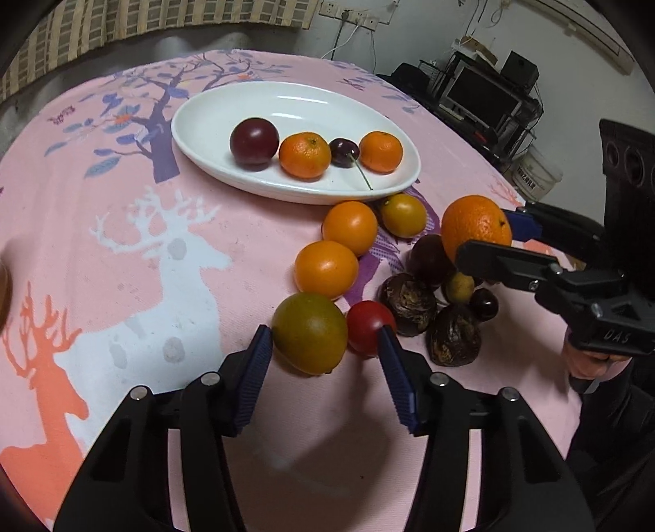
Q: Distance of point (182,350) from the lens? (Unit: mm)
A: 112 millimeters
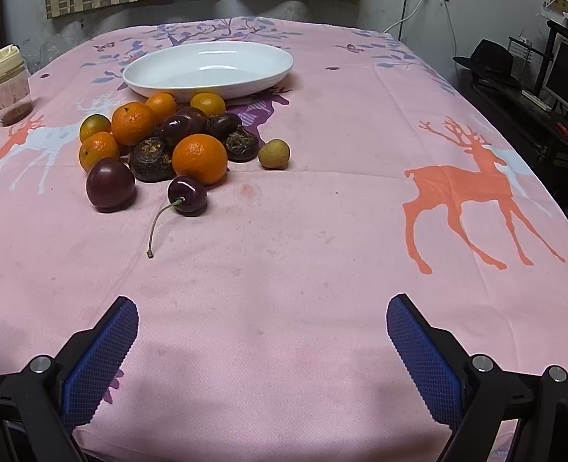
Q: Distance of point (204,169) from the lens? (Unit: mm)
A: 226 millimeters
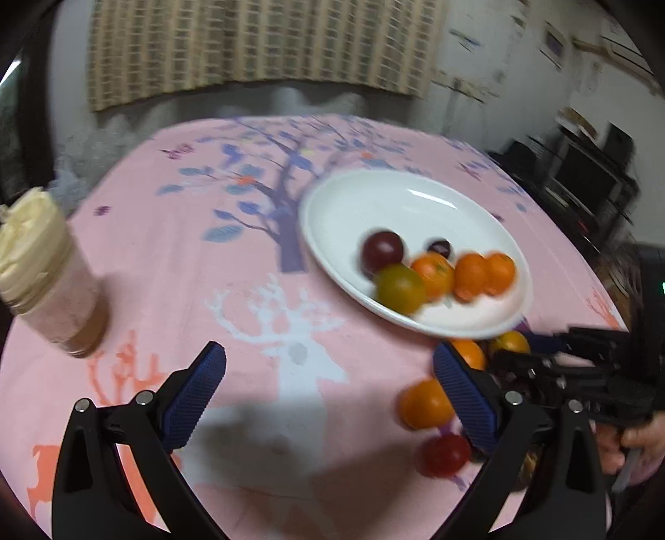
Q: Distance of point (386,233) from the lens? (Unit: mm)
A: 205 millimeters
